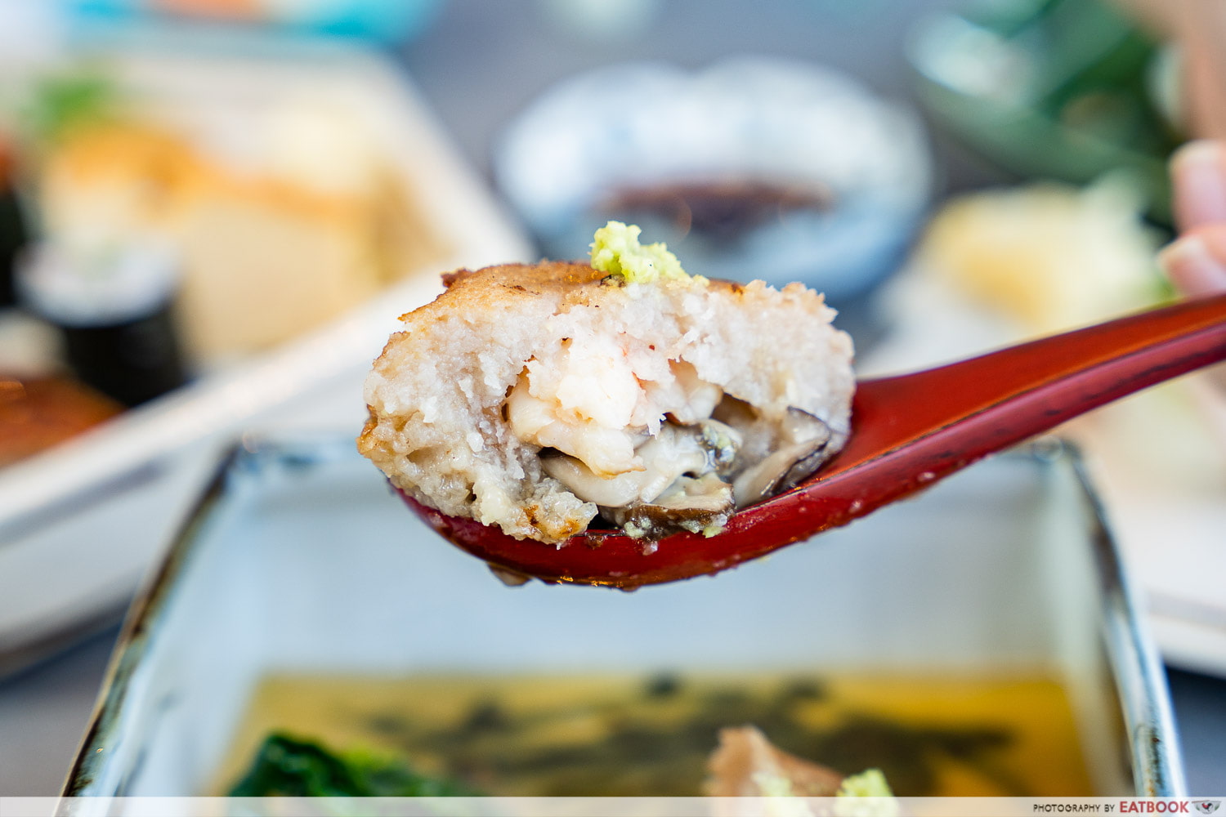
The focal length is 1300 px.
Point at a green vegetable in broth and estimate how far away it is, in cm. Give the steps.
Location: (335, 774)
Opposite edges: (252, 767), (475, 794)
Apparent size = sqrt((475 - 252)^2 + (794 - 767)^2) = 225 px
True size: about 3.1 cm
Depth = focal length * true size / apparent size = 1300 * 3.1 / 225 = 17.9 cm
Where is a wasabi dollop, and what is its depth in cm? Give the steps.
Location: (633, 256)
Opposite edges: (593, 240), (689, 277)
Apparent size = sqrt((689 - 593)^2 + (277 - 240)^2) = 103 px
True size: about 1.1 cm
Depth = focal length * true size / apparent size = 1300 * 1.1 / 103 = 13.9 cm
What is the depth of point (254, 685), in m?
0.196
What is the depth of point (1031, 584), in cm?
19.2
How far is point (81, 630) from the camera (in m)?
0.208
